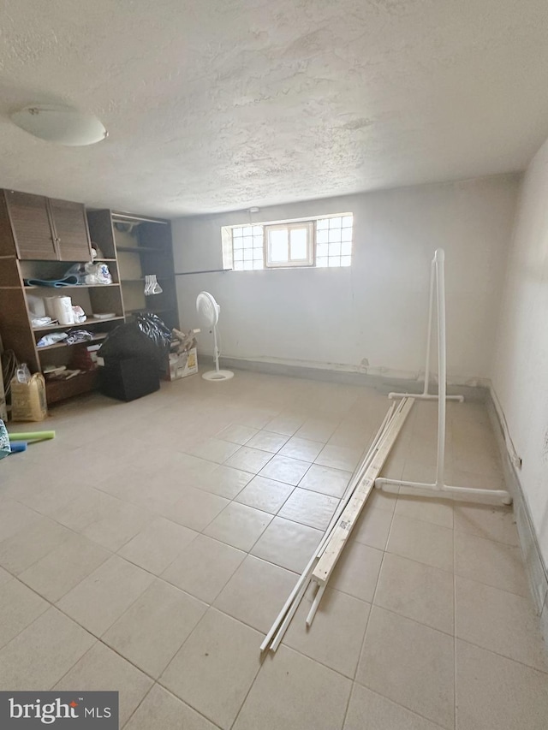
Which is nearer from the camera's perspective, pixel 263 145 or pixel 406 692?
pixel 406 692

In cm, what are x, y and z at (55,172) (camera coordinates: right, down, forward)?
(-168, -148, 240)

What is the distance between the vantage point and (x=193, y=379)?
13.8 feet

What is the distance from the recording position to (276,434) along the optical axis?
2748 mm

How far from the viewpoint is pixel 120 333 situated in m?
3.48

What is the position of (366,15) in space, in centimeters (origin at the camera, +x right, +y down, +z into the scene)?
(29, -111, 100)

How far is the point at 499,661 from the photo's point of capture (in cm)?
110

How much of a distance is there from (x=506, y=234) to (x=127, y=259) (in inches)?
184

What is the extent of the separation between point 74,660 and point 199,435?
1.68 m

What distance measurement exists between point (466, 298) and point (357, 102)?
2.28 metres

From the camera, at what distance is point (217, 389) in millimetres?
3836

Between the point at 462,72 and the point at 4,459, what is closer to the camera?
the point at 462,72

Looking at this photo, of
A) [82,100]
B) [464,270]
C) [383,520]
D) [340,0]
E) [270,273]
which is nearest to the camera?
[340,0]

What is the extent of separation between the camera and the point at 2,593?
1.37m

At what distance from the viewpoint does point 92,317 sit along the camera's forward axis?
3854 mm

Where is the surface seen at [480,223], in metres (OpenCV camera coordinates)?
(1.94, -1.32, 2.94)

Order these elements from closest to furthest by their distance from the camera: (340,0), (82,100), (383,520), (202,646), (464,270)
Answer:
1. (340,0)
2. (202,646)
3. (82,100)
4. (383,520)
5. (464,270)

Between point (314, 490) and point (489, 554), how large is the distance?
93cm

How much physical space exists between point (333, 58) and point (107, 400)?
354 centimetres

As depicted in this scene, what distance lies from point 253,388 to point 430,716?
3.11m

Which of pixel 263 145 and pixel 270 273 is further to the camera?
pixel 270 273

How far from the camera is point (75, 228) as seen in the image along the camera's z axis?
3.42 metres

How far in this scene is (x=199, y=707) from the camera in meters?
0.99
